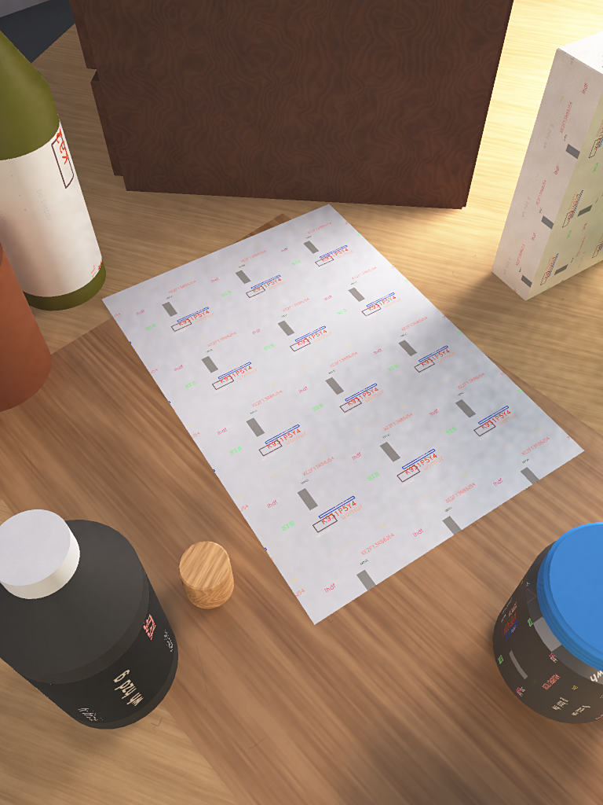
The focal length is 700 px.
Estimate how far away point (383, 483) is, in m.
0.440
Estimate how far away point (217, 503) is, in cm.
43.2
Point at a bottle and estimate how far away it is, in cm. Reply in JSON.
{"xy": [83, 619], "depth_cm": 27.0}
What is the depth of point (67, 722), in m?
0.358
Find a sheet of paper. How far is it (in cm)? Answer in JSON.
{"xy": [335, 403], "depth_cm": 47.6}
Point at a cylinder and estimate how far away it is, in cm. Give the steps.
Location: (206, 575)
Edges: (196, 543), (217, 606)
Apparent span = √((217 - 196)² + (606 - 543)²) = 66 px
Real span ≈ 3.8 cm
Distance = focal length · real span / apparent span = 700 · 3.8 / 66 = 40.3 cm
